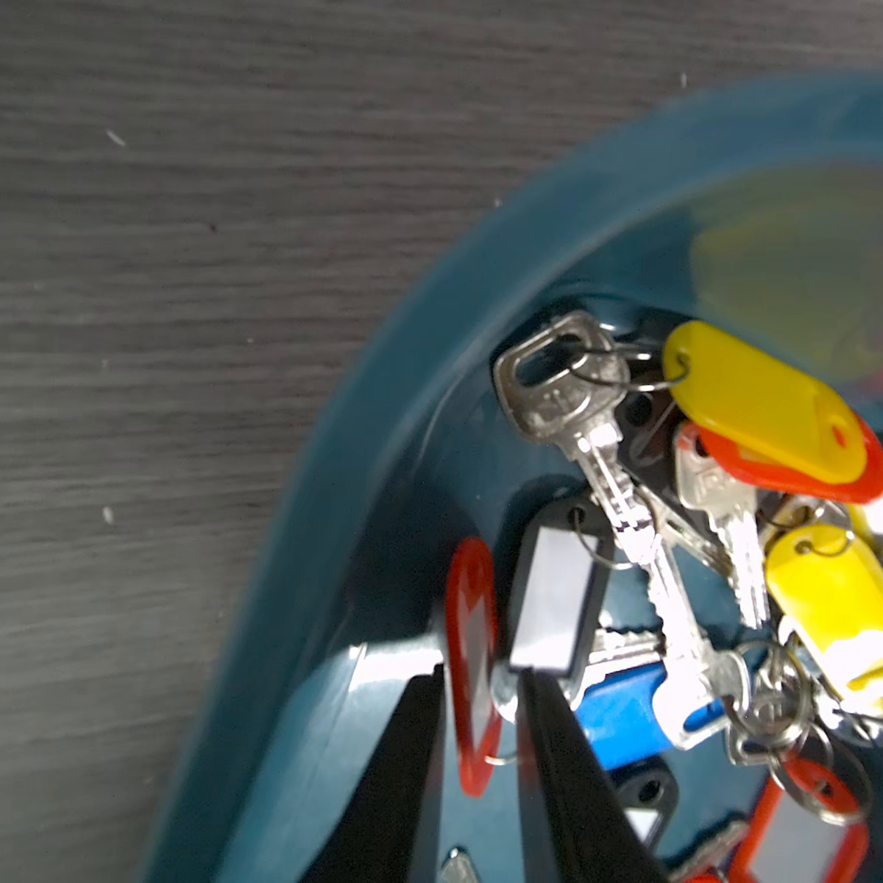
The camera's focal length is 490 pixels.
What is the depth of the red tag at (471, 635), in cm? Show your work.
Physical span ≈ 5.2 cm
Edges: (466, 540), (480, 796)
Span in pixels = √((480 - 466)² + (796 - 540)²) = 256 px
Distance = focal length × physical span / span in pixels = 490 × 5.2 / 256 = 10.0 cm
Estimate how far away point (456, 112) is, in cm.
9.1
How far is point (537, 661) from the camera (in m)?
0.104
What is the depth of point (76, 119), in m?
0.080
